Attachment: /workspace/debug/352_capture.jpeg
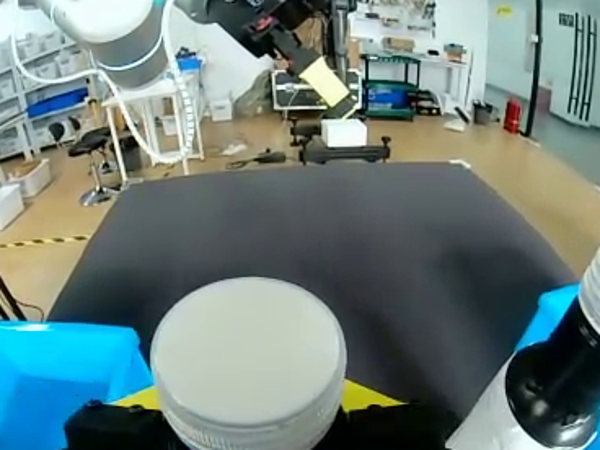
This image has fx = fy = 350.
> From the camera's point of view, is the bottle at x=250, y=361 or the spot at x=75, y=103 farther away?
spot at x=75, y=103
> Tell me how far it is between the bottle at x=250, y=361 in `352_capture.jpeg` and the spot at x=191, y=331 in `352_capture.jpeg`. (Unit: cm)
1.5
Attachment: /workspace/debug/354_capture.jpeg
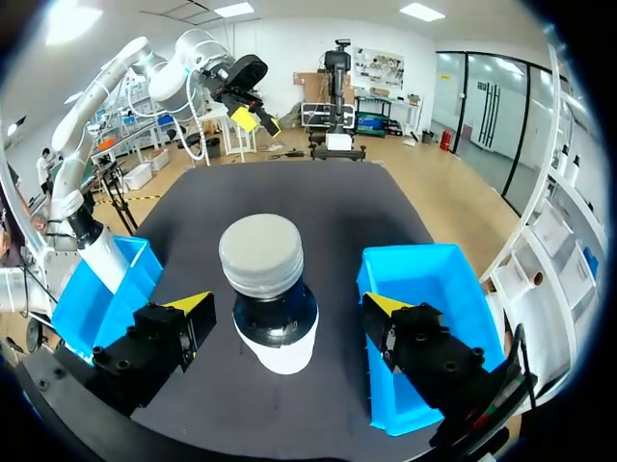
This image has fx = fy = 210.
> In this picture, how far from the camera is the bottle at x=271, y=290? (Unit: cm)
8.9
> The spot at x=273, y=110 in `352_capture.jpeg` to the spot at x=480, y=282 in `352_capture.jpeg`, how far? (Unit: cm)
385.6
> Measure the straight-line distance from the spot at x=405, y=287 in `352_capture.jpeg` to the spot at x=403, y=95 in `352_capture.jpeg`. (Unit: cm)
391.9
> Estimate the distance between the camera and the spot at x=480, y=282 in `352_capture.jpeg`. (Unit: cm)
36.3
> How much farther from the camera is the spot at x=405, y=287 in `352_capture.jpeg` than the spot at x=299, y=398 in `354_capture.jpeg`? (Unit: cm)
19.0
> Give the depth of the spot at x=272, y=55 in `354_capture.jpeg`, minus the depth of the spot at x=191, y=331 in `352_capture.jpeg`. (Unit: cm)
275.3
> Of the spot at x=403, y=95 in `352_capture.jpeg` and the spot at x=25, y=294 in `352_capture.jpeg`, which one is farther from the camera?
spot at x=403, y=95 in `352_capture.jpeg`
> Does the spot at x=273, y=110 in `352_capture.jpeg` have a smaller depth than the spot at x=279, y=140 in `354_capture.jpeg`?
no
